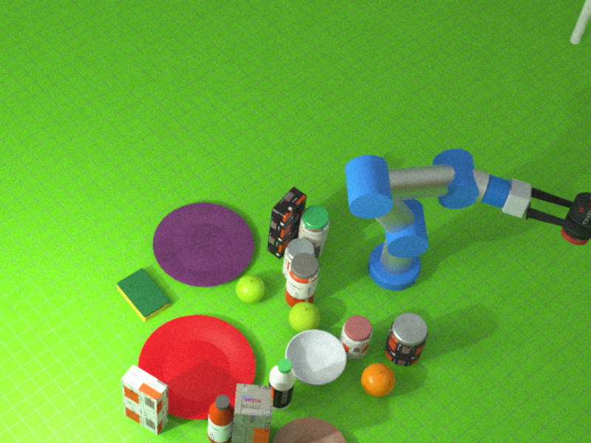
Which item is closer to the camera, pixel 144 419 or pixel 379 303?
pixel 144 419

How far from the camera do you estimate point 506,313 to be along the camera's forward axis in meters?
2.817

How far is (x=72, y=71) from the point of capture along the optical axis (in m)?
3.127

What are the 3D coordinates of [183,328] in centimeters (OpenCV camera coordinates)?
(-25.8, 24.8, 270.0)

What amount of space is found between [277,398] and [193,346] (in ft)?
0.817

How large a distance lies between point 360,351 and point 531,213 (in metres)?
0.502

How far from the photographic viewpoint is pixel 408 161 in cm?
305.4

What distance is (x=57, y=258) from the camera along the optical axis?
109.97 inches

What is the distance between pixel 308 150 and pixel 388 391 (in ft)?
2.388

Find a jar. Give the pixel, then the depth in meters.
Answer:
(356,337), 2.627 meters

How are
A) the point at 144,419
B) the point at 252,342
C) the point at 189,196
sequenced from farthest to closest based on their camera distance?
the point at 189,196 > the point at 252,342 > the point at 144,419

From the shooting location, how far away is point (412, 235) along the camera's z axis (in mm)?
2645

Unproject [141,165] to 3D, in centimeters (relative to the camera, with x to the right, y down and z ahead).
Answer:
(-39.1, -14.4, 297.2)

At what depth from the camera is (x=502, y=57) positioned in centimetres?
329.4

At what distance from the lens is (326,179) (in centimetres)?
299.8

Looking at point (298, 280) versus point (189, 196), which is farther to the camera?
point (189, 196)

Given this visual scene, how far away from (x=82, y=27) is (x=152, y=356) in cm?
104.5

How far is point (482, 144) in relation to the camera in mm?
3108
